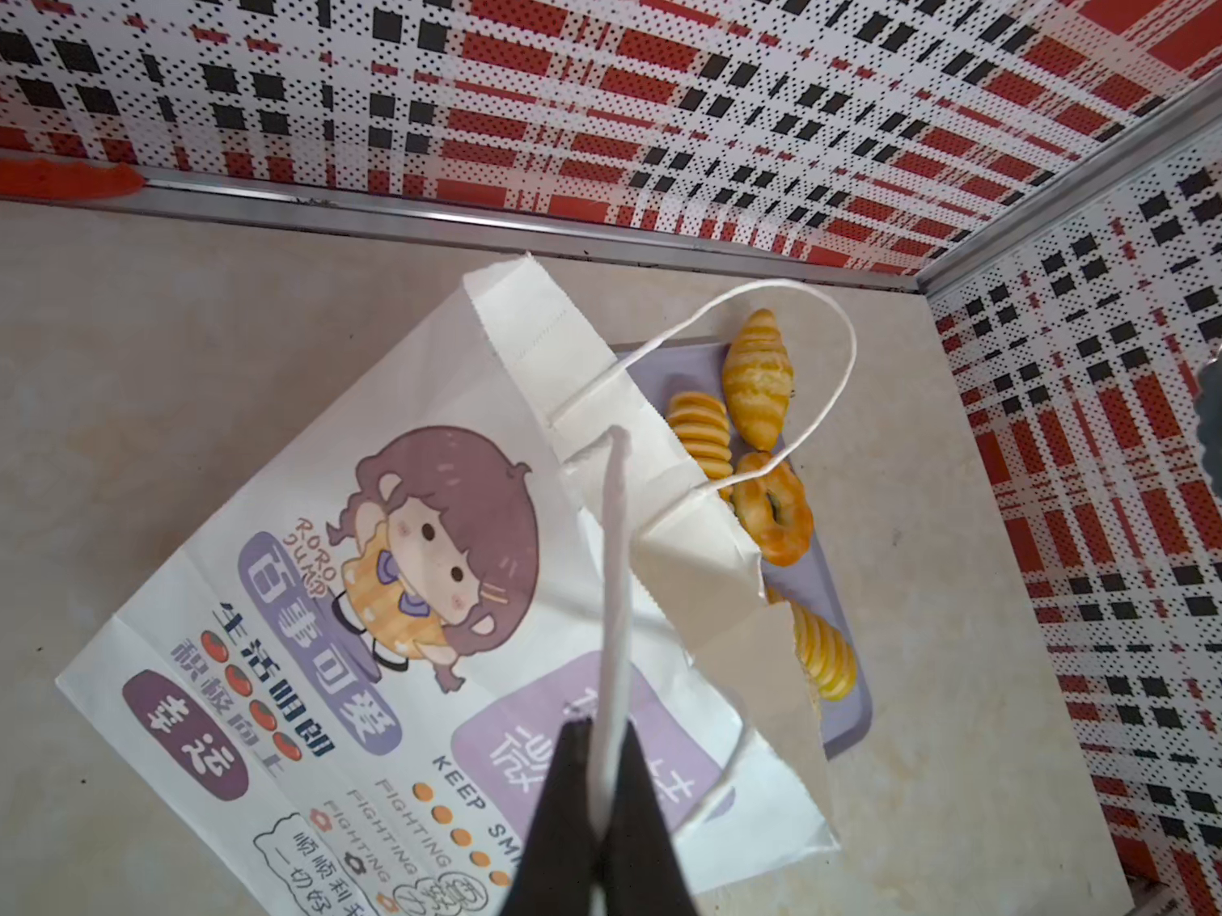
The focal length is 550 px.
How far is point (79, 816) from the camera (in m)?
0.304
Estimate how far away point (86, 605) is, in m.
0.331
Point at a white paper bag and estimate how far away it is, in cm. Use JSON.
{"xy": [344, 670], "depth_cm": 16.8}
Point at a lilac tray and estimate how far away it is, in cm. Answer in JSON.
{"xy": [700, 356], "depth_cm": 57.2}
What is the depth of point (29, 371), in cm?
35.3
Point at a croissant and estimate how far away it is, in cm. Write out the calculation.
Location: (759, 373)
Opposite edges: (757, 310), (757, 449)
Size in pixels = 449 − 310 = 139 px
Real size ≈ 13.6 cm
Distance = focal length × real size / size in pixels = 550 × 13.6 / 139 = 53.8 cm
